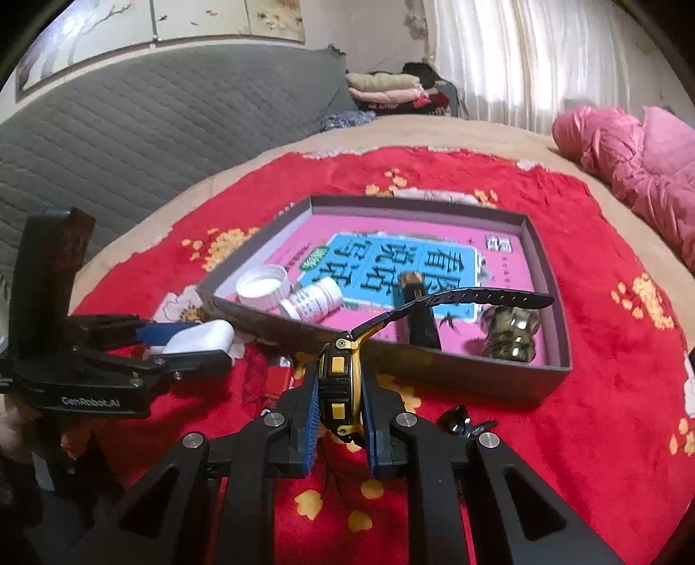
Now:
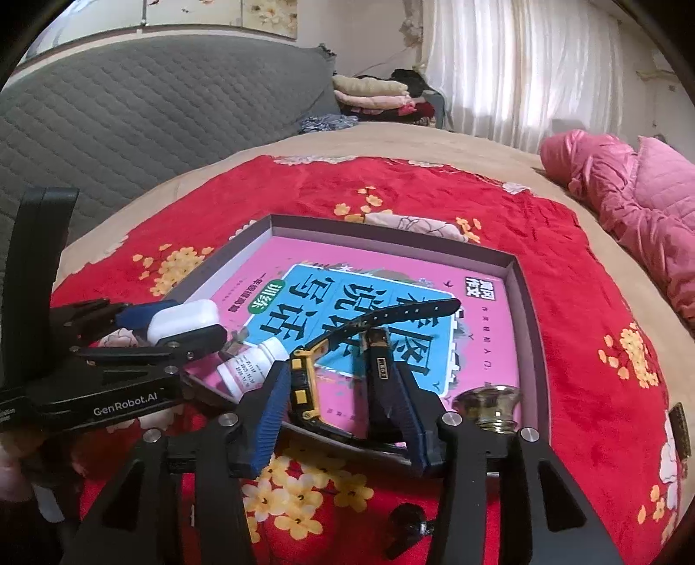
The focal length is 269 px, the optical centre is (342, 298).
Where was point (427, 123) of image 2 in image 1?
[442, 113]
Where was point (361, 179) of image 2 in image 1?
[386, 164]
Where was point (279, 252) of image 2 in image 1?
[320, 225]
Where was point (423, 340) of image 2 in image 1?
[452, 281]
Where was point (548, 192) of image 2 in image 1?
[561, 167]
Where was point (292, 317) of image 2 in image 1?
[339, 270]
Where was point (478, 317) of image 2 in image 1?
[498, 265]
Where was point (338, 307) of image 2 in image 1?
[378, 260]
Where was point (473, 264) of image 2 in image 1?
[492, 225]
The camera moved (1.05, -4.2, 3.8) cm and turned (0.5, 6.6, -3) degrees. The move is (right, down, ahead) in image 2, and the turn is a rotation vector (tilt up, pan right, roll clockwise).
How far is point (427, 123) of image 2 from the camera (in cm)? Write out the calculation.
Match in image 1: (442, 113)
Lens distortion: too large to triangulate
Estimated depth ≈ 153.0 cm
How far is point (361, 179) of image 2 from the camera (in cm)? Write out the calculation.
Match in image 1: (386, 164)
Lens distortion: too large to triangulate
Estimated depth ≈ 47.8 cm
